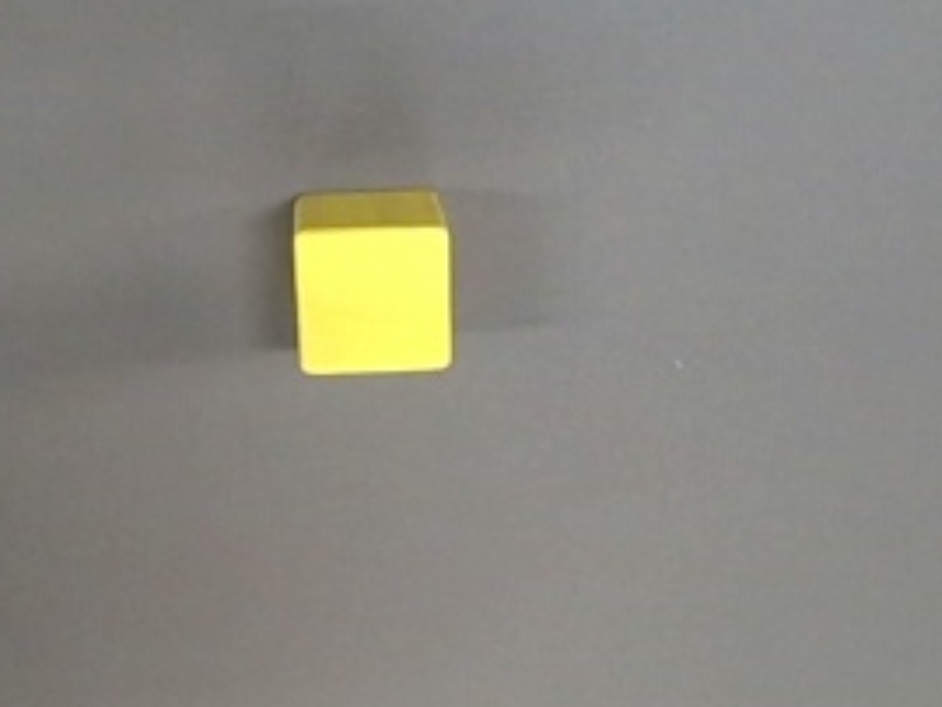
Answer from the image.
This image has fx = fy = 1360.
> Determine the physical width of the block at x=372, y=285.
It's about 5.2 cm across.
> camera to the block at x=372, y=285 distance pls
Approximately 44.3 cm.
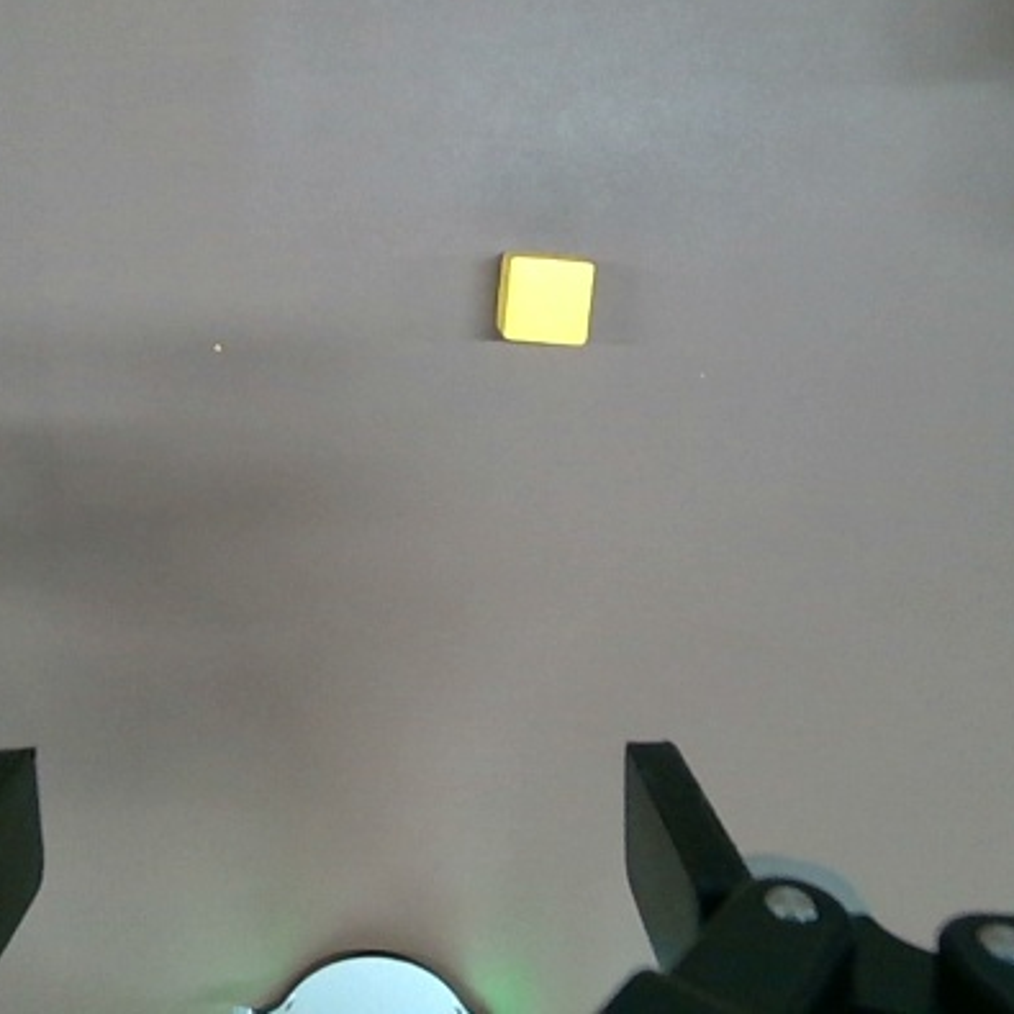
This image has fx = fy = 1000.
> camera to the block at x=542, y=299 distance pls
Approximately 59.0 cm.
